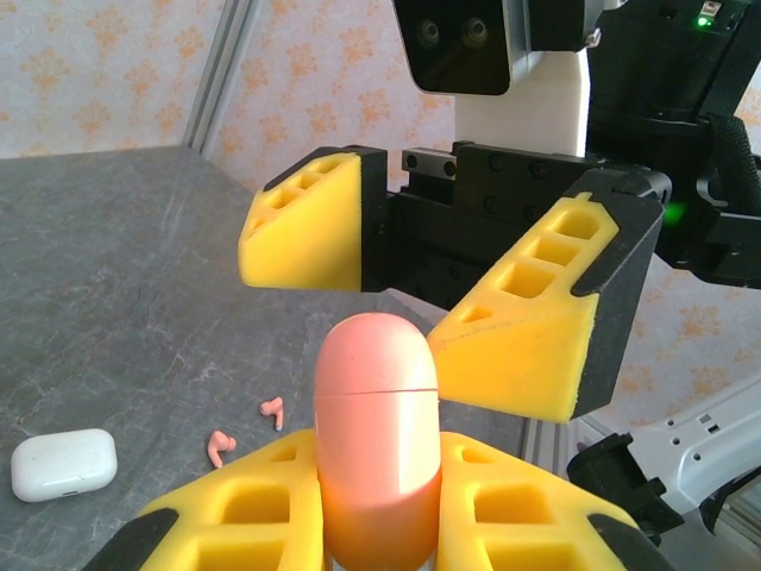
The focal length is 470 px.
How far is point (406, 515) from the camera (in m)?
0.07
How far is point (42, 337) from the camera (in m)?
0.39
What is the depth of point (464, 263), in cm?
18.3
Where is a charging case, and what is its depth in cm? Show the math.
Location: (73, 463)
Edges: (58, 433), (68, 495)
Apparent span = sqrt((68 - 58)^2 + (495 - 433)^2) = 63 px
Actual span ≈ 4.3 cm
Depth = focal length * actual span / apparent span = 470 * 4.3 / 63 = 32.1 cm
